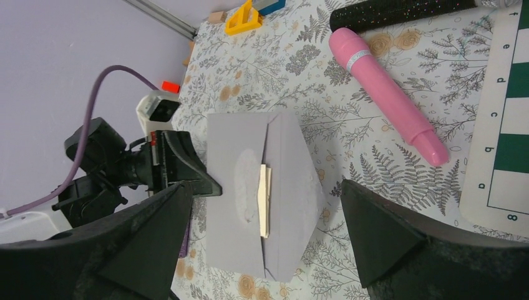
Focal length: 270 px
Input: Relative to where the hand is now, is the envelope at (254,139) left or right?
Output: left
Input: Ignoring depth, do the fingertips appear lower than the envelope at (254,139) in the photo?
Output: yes
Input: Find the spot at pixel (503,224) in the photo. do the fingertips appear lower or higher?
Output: higher
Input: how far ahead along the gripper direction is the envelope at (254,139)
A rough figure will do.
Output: 6in
